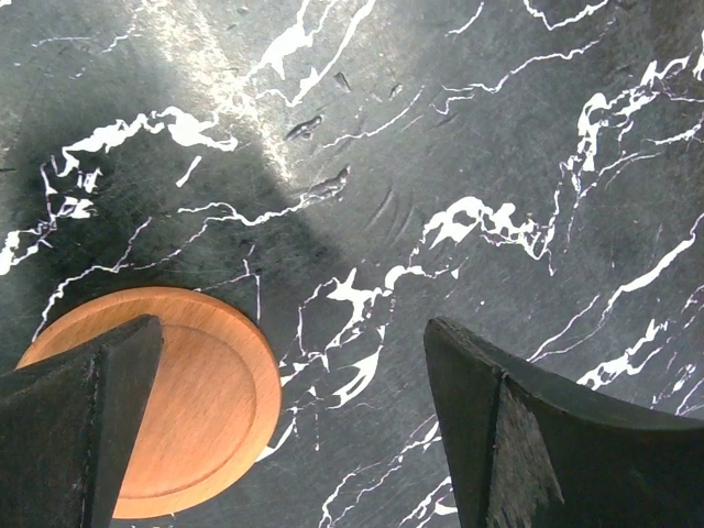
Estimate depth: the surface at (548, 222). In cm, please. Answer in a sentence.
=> The depth is 21.2 centimetres.
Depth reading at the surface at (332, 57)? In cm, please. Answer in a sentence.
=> That's 15.1 centimetres.
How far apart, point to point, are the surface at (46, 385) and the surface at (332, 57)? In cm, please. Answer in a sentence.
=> The distance is about 12.1 centimetres.
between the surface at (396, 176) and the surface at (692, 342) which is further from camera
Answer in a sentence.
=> The surface at (692, 342) lies farther out.
